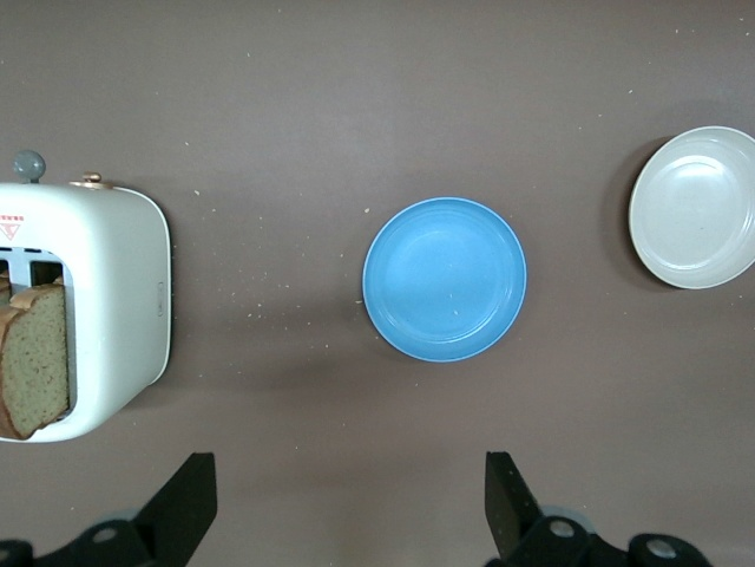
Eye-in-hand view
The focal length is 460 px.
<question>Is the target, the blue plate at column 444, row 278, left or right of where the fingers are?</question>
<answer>Going by the photo, right.</answer>
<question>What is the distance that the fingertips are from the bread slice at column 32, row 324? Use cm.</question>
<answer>Close to 31.0 centimeters.</answer>
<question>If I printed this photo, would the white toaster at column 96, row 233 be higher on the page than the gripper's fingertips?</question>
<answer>Yes.</answer>
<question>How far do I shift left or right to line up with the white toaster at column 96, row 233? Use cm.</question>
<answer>Close to 22.7 centimeters to the left.</answer>
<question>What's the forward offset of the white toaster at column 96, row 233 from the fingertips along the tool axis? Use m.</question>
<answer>The white toaster at column 96, row 233 is 0.221 meters ahead.</answer>
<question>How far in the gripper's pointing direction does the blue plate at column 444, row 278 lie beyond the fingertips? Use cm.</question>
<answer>40.3 centimeters along the approach axis.</answer>
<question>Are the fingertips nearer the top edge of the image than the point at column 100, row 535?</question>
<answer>Yes.</answer>
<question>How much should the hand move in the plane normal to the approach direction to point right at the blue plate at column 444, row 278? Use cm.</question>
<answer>Move 8.6 centimeters to the right and 4.0 centimeters up.</answer>
